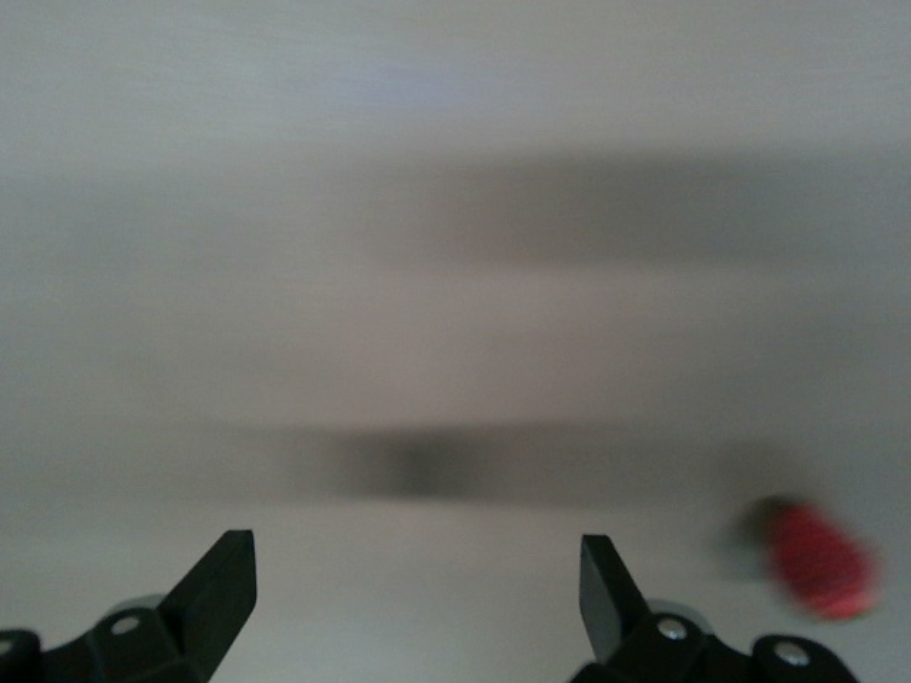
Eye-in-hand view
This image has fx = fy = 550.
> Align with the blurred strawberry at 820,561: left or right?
Right.
